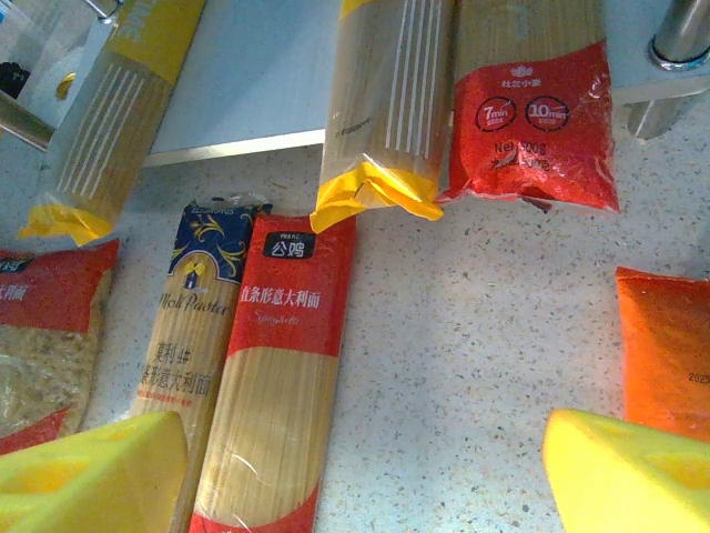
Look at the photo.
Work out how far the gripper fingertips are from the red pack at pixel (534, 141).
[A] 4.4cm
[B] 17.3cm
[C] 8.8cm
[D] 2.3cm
B
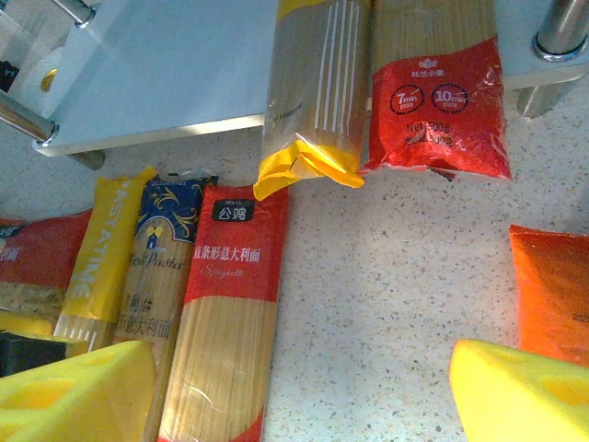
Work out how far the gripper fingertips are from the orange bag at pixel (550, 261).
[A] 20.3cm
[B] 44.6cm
A
